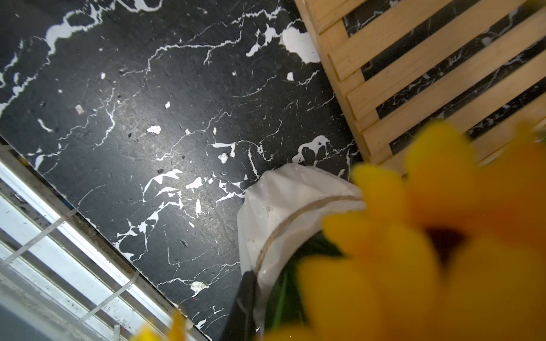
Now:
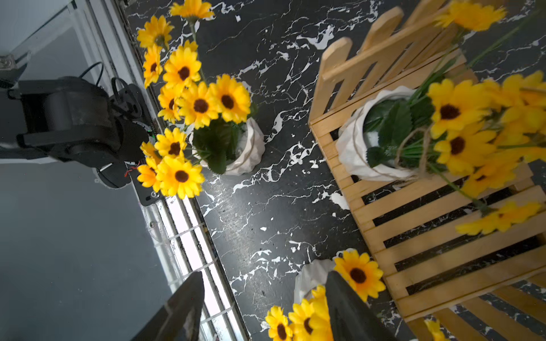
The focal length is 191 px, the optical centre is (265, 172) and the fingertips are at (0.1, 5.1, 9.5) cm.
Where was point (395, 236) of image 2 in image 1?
[396, 92]
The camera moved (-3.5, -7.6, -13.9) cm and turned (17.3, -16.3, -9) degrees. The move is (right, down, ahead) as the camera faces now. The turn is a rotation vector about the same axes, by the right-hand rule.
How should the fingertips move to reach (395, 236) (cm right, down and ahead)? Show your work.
In image 1: (396, 92)
Lens distortion: small
Corrected for the turn = (396, 92) rotated by (-17.3, 16.3, 9) degrees = (493, 171)
Disparity in x = 493 − 395 = 98 px
Pixels from centre = 493 − 265 = 228 px
Depth = (focal length × move right − pixels from centre × move ahead) ÷ disparity = (191 × (-3.5) − 228 × (-13.9)) ÷ 98 = (-668.5 − (-3169.2)) ÷ 98 = 2500.7 ÷ 98 = 25.5 cm
Right of the camera ≈ 17.5 cm
Down from the camera ≈ 7.9 cm
From the fingertips = (right, down, depth) − fingertips = (17.5, 7.9, 25.5) − (0.1, 5.1, 9.5) = (17.4, 2.8, 16.0) cm
Between the fingers? no
